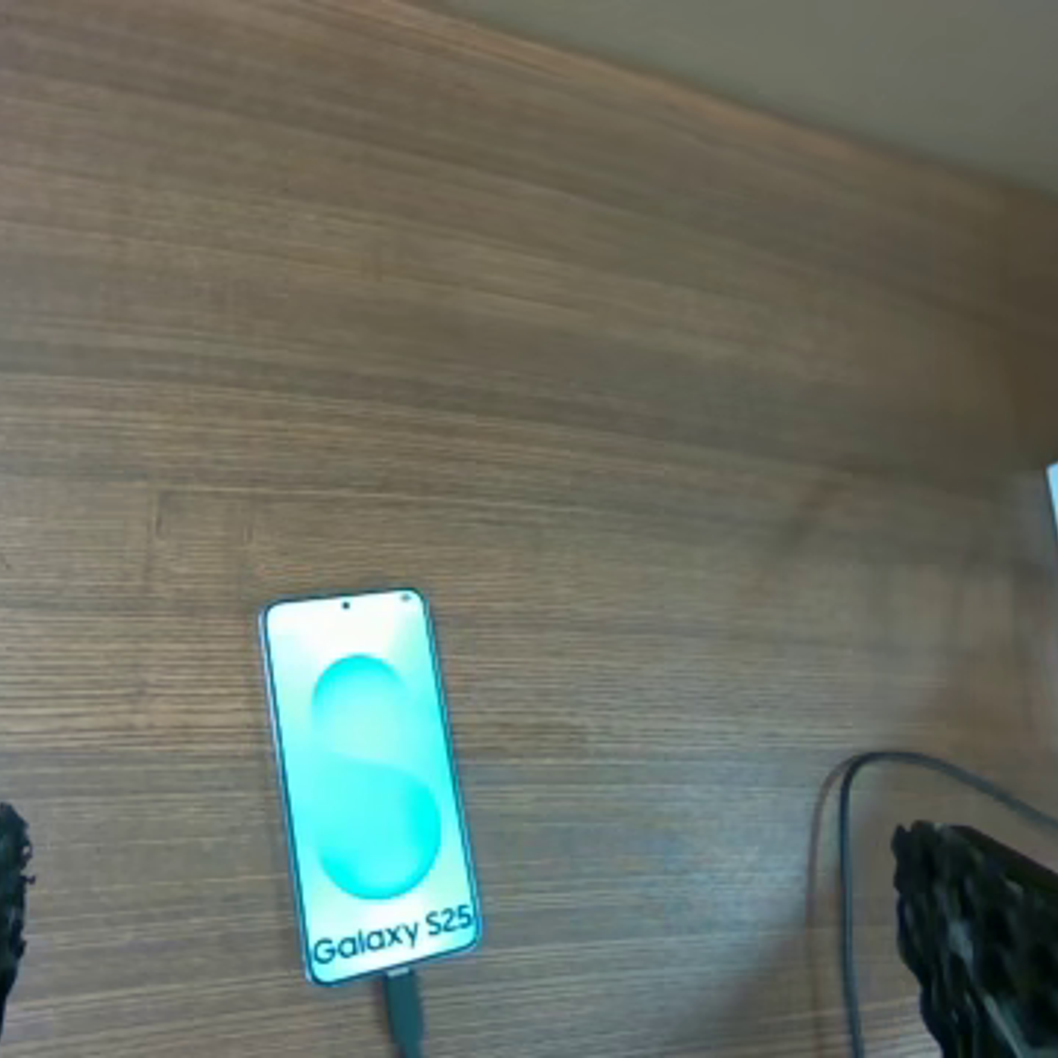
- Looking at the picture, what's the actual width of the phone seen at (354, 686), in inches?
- It measures about 3 in.
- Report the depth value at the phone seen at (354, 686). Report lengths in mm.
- That's 381 mm.
